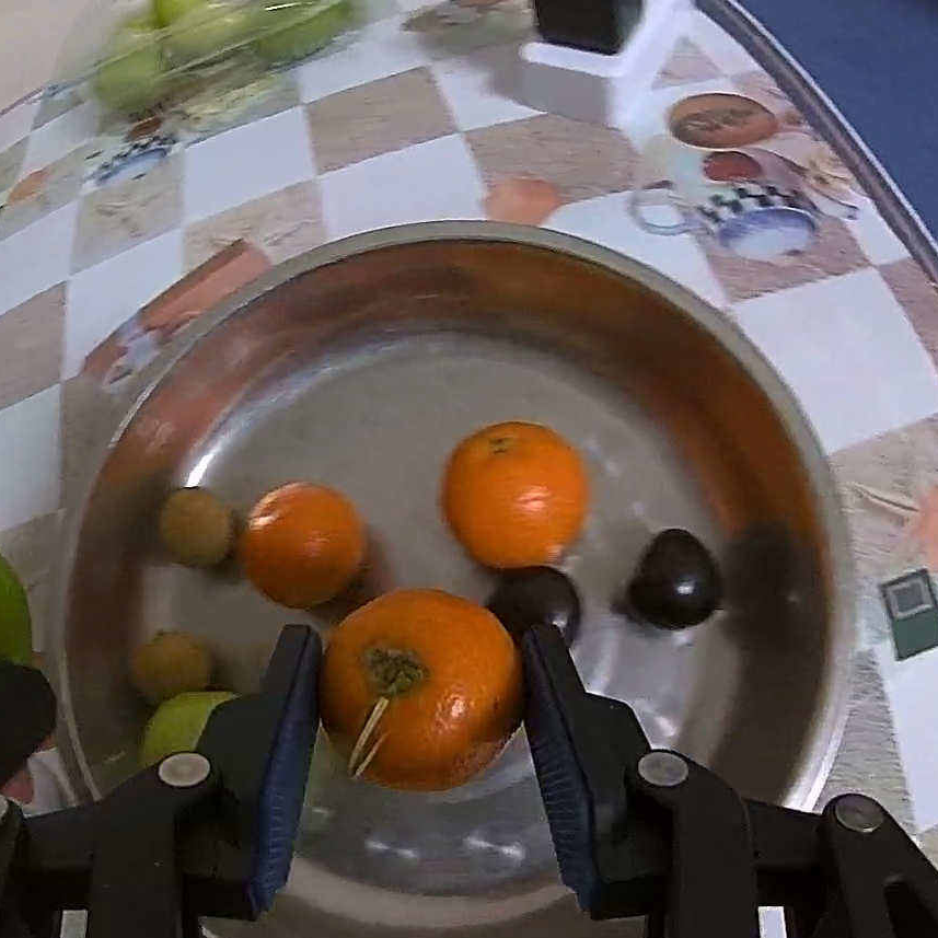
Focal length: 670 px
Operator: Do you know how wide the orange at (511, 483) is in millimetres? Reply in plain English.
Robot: The span of the orange at (511, 483) from edge to edge is 39 millimetres.
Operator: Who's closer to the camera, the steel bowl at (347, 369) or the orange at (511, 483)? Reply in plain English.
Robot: Comparing how far the steel bowl at (347, 369) and the orange at (511, 483) are from the camera, the nearer is the orange.
